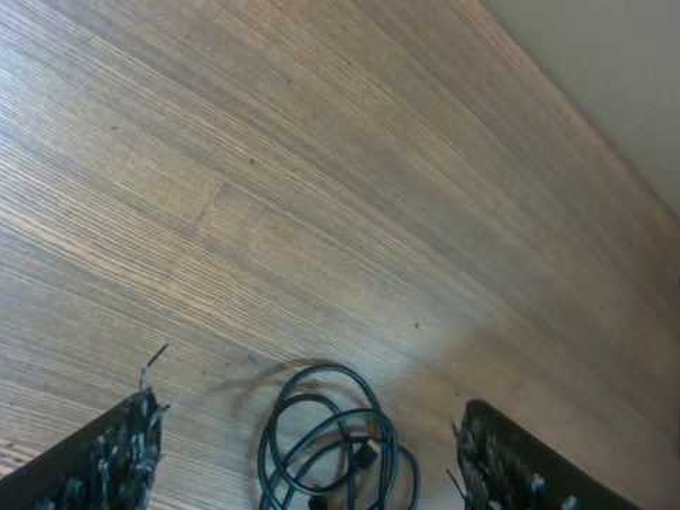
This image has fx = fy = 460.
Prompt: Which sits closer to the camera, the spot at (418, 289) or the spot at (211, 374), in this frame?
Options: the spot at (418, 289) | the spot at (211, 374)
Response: the spot at (211, 374)

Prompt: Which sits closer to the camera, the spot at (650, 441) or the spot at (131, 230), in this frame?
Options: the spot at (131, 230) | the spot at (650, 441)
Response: the spot at (131, 230)

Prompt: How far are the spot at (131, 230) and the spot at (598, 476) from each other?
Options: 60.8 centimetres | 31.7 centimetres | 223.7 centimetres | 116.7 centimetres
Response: 60.8 centimetres

